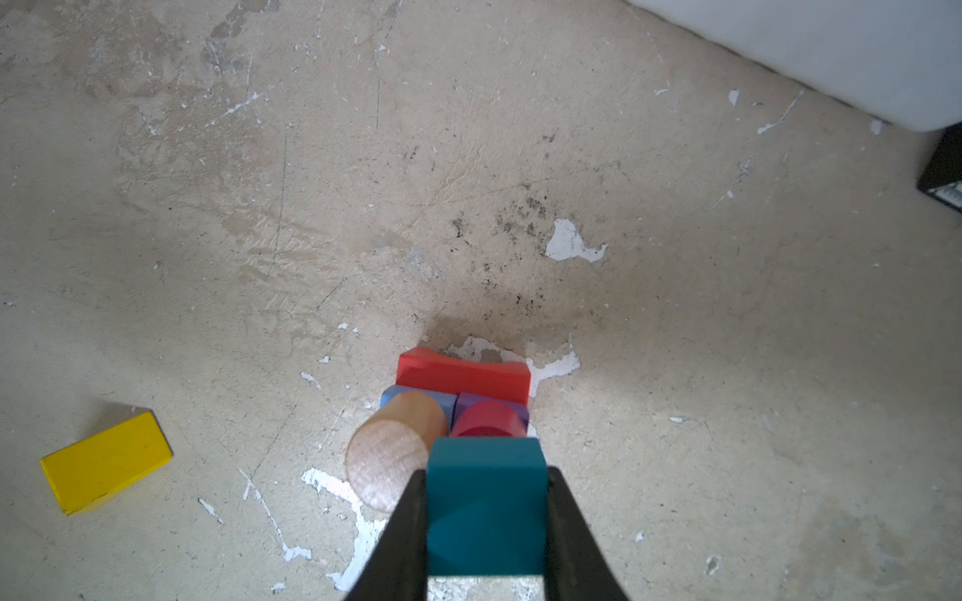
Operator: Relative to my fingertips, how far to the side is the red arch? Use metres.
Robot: left by 0.005 m
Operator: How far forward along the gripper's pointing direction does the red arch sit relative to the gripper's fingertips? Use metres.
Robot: 0.058 m
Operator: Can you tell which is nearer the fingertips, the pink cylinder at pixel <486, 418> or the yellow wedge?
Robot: the pink cylinder
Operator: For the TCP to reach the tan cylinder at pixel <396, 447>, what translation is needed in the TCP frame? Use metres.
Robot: left by 0.025 m / up by 0.000 m / forward by 0.014 m
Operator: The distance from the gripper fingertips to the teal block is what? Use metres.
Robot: 0.010 m
